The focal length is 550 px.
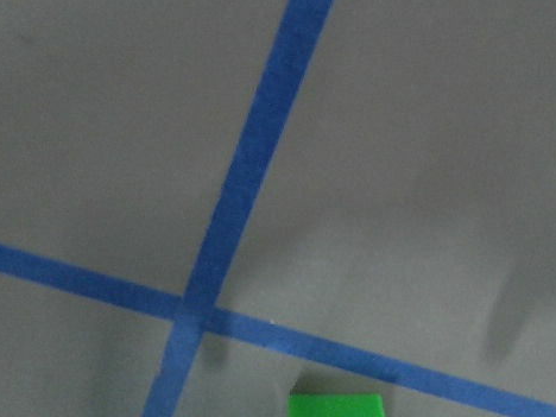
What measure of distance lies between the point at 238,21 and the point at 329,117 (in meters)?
0.034

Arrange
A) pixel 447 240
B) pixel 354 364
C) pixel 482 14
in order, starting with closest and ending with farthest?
pixel 482 14
pixel 447 240
pixel 354 364

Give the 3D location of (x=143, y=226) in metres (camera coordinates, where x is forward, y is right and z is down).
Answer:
(0.162, -0.039, 0.005)

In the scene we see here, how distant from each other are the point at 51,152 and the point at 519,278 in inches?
5.64

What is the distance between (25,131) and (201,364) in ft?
0.296

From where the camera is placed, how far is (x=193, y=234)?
0.536 feet

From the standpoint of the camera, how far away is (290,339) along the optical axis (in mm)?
179

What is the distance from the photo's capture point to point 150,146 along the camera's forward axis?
0.152 m

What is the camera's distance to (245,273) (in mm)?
169

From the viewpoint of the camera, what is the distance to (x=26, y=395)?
0.190 meters

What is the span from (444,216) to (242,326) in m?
0.072

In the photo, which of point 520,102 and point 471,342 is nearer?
point 520,102

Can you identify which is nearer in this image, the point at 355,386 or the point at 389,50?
the point at 389,50

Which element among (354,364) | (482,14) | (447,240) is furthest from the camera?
(354,364)

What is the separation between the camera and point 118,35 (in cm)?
14.0

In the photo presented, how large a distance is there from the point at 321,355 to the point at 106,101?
0.340ft

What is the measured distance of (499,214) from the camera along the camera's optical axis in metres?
0.159

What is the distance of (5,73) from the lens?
14.4 centimetres

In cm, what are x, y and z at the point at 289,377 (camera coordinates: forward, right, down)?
(18.6, 0.4, 5.7)

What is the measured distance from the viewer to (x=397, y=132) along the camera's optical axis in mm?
149

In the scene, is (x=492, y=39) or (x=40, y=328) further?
(x=40, y=328)

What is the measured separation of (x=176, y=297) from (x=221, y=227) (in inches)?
1.12

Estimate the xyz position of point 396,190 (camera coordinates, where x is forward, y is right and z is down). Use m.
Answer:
(0.156, 0.034, -0.005)
